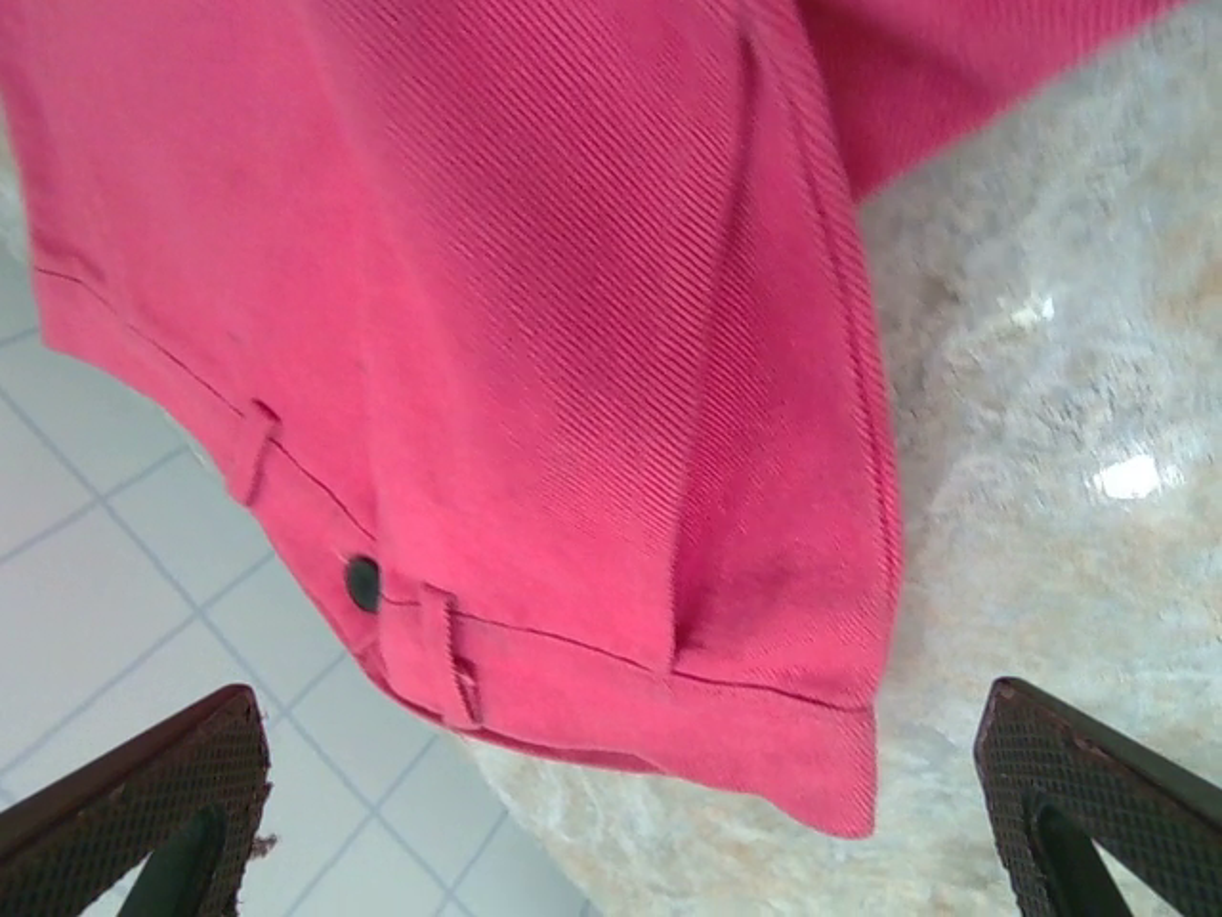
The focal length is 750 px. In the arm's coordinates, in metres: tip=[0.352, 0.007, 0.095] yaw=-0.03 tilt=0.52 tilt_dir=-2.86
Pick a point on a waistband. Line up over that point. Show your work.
Waistband: pixel (575, 669)
Going straight down, the gripper lands at: (790, 454)
Offset right in the image ≈ -0.046 m
Offset up in the image ≈ -0.078 m
Image right, in the arm's axes = (cos(yaw), sin(yaw)) = (cos(-0.03), sin(-0.03)) = (1.000, -0.030)
Image up, in the arm's axes = (-sin(yaw), cos(yaw)) = (0.030, 1.000)
Move = offset right × image right + offset up × image up = -0.046 × (1.000, -0.030) + (-0.078) × (0.030, 1.000) = (-0.048, -0.077) m
New position = tip + move = (0.352, 0.007) + (-0.048, -0.077) = (0.304, -0.070) m
Distance to move = √((-0.048)² + (-0.077)²) = 0.091 m
Lined up to begin with (within 0.02 m)? 0.091 ≥ 0.02, so no
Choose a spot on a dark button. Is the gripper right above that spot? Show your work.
Dark button: pixel (359, 583)
Going straight down, the gripper lands at: (790, 454)
Offset right in the image ≈ -0.141 m
Offset up in the image ≈ -0.100 m
Image right, in the arm's axes = (cos(yaw), sin(yaw)) = (cos(-0.03), sin(-0.03)) = (1.000, -0.030)
Image up, in the arm's axes = (-sin(yaw), cos(yaw)) = (0.030, 1.000)
Move = offset right × image right + offset up × image up = -0.141 × (1.000, -0.030) + (-0.100) × (0.030, 1.000) = (-0.144, -0.096) m
New position = tip + move = (0.352, 0.007) + (-0.144, -0.096) = (0.208, -0.089) m
Distance to move = √((-0.144)² + (-0.096)²) = 0.173 m
Lined up (within 0.02 m)? 0.173 ≥ 0.02, so no
